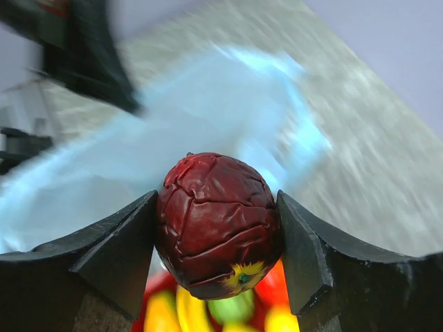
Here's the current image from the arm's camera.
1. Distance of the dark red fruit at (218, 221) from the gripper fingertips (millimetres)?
38 mm
